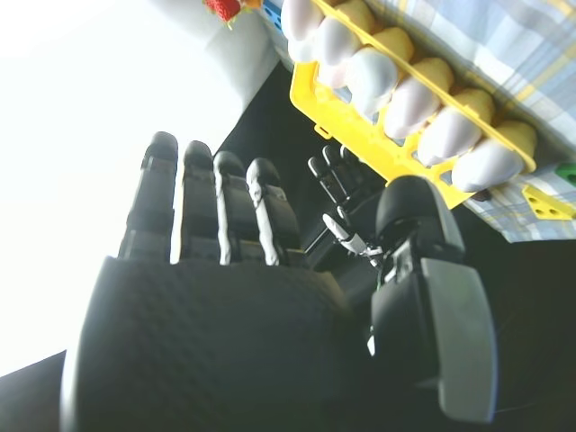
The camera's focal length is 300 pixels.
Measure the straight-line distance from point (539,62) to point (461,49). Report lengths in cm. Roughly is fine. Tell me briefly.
The direct distance between point (539,62) and point (461,49) works out to 6 cm.

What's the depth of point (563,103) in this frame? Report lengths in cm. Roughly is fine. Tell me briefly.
The distance between the lens and point (563,103) is 21 cm.

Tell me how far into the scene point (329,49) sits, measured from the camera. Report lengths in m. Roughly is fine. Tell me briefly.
The camera sees point (329,49) at a depth of 0.28 m.

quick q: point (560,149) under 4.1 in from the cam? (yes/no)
no

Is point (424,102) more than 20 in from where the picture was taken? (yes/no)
no

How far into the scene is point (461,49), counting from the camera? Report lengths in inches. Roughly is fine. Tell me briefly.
Along the camera's viewing axis, point (461,49) is 9 in out.

